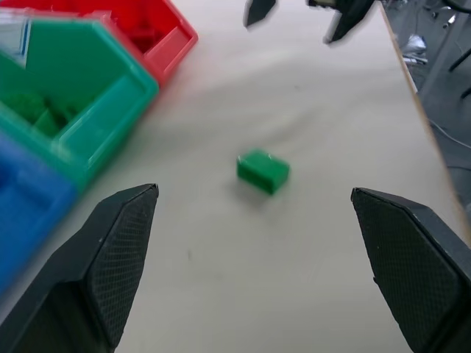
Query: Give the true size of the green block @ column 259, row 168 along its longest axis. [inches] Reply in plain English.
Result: Estimated 1.5 inches.
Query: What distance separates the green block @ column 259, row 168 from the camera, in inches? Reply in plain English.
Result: Its depth is about 7.7 inches.
